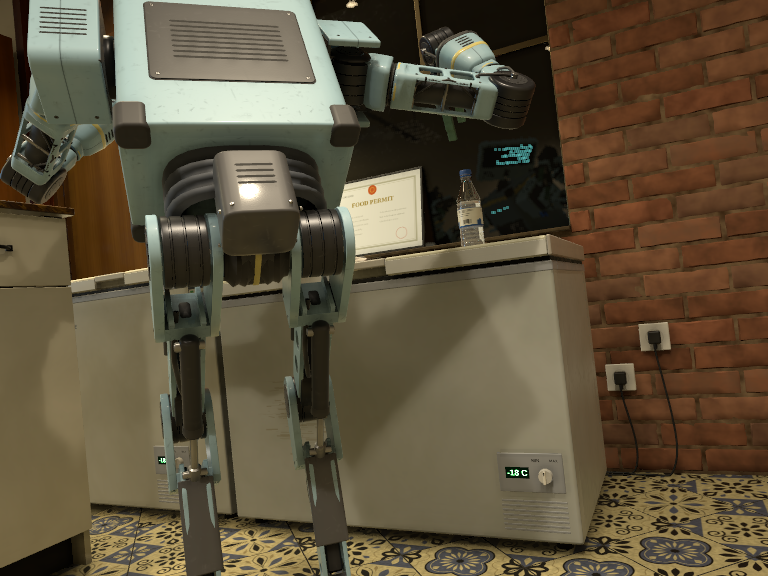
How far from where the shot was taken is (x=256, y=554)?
1.50 m

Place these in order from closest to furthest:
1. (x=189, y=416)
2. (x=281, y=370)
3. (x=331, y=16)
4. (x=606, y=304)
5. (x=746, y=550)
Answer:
(x=189, y=416) < (x=746, y=550) < (x=281, y=370) < (x=606, y=304) < (x=331, y=16)

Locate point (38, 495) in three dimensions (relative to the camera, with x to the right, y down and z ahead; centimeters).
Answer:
(-84.5, 50.8, 143.4)

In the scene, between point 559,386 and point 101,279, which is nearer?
point 559,386

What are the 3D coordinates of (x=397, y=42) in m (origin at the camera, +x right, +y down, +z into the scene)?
(0.052, -0.944, 2.254)

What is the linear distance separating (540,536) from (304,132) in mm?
1044

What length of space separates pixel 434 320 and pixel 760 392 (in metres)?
1.02

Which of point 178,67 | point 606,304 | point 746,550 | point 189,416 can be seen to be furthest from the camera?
point 606,304

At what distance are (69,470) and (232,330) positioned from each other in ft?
1.79

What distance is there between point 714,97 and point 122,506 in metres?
2.32

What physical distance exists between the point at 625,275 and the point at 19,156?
1.65 metres

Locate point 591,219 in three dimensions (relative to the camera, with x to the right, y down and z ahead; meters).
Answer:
(0.668, -0.220, 1.886)

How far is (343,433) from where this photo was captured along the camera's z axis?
1.56 m

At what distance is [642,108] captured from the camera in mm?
1812

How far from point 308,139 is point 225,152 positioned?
140 mm

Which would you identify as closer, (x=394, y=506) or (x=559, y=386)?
(x=559, y=386)

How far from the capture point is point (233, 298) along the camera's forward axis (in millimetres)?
1721

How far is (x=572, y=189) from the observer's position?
190.7 centimetres

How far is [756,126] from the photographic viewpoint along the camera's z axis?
5.531 feet

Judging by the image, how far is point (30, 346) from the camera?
57.30 inches

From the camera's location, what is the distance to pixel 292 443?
112.5 centimetres

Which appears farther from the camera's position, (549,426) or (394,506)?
(394,506)

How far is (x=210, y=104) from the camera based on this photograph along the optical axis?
831mm
